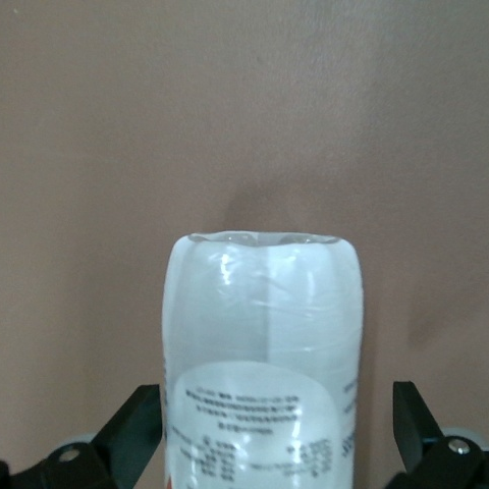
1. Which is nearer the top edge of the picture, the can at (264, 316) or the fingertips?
The can at (264, 316)
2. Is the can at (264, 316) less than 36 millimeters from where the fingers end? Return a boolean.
False
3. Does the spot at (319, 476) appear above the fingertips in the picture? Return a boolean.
False
